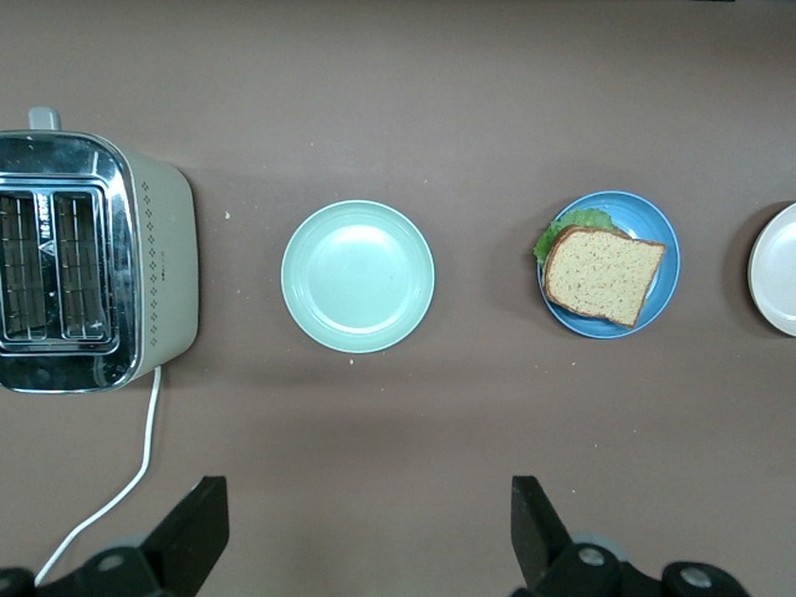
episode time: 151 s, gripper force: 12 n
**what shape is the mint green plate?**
round

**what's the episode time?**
151 s

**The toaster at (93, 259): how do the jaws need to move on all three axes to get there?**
left 0.301 m / up 0.079 m / forward 0.325 m

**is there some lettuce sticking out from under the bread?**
yes, there is

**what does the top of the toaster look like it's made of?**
it looks like shiny, chrome-like metal.

